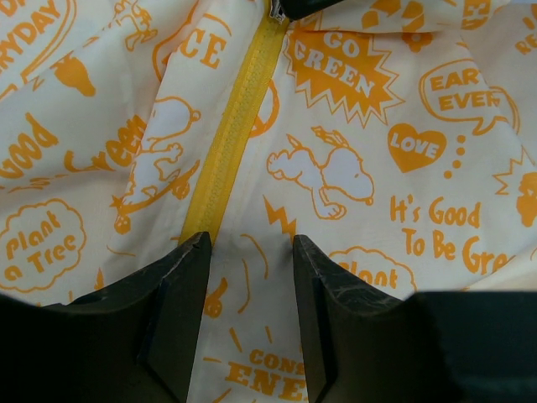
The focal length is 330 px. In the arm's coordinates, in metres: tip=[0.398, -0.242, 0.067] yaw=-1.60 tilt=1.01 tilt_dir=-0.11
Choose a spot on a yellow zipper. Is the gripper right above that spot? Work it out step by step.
Yellow zipper: at (219, 172)
Where the gripper would land: (250, 241)
Error right in the picture ≈ -0.014 m
Error up in the picture ≈ 0.028 m
Picture right, in the arm's axes = (cos(yaw), sin(yaw)) = (cos(-1.60), sin(-1.60)) = (-0.029, -1.000)
Picture up, in the arm's axes = (-sin(yaw), cos(yaw)) = (1.000, -0.029)
Move = error right × picture right + error up × picture up = -0.014 × (-0.029, -1.000) + 0.028 × (1.000, -0.029) = (0.028, 0.013) m
New position = tip + move = (0.398, -0.242) + (0.028, 0.013) = (0.426, -0.229) m
Distance to move = √(0.028² + 0.013²) = 0.031 m
Lined up (within 0.02 m)? 0.031 ≥ 0.02, so no
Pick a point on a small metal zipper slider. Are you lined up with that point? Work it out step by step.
Small metal zipper slider: at (278, 14)
Where the gripper would land: (250, 241)
Error right in the picture ≈ 0.011 m
Error up in the picture ≈ 0.098 m
Picture right, in the arm's axes = (cos(yaw), sin(yaw)) = (cos(-1.60), sin(-1.60)) = (-0.029, -1.000)
Picture up, in the arm's axes = (-sin(yaw), cos(yaw)) = (1.000, -0.029)
Move = error right × picture right + error up × picture up = 0.011 × (-0.029, -1.000) + 0.098 × (1.000, -0.029) = (0.098, -0.014) m
New position = tip + move = (0.398, -0.242) + (0.098, -0.014) = (0.496, -0.256) m
Distance to move = √(0.098² + (-0.014)²) = 0.099 m
Lined up (within 0.02 m)? 0.099 ≥ 0.02, so no
